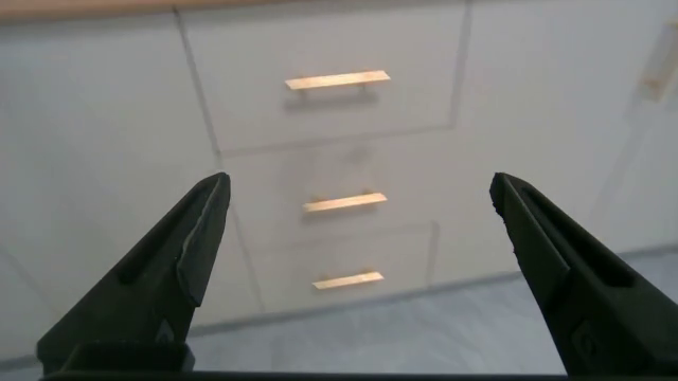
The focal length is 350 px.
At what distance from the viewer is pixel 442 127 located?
626mm

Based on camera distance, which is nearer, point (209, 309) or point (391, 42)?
point (391, 42)

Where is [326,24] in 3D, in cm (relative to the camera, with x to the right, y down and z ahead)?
(-1.6, -23.2, 48.0)

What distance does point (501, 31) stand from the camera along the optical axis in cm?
54.3

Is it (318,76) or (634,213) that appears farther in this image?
(634,213)

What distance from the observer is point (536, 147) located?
0.70 metres

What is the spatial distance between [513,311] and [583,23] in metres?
0.74

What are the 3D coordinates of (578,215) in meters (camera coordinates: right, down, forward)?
(0.605, 0.059, 0.866)

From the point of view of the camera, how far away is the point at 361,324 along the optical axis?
36.44 inches

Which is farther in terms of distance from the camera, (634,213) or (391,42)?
(634,213)

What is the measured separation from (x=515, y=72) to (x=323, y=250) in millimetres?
492

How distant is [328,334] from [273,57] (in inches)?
27.49

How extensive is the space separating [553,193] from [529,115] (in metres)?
0.24

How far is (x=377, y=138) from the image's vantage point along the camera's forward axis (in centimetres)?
60.8

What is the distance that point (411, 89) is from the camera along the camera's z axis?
0.57 metres

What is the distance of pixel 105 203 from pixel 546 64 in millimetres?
782

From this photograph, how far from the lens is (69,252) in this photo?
60.8 cm

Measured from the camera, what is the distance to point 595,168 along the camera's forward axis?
77.7 cm

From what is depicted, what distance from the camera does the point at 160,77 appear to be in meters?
0.47

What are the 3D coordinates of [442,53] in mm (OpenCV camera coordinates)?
(164, -218, 543)

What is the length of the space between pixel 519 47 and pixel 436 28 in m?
0.16
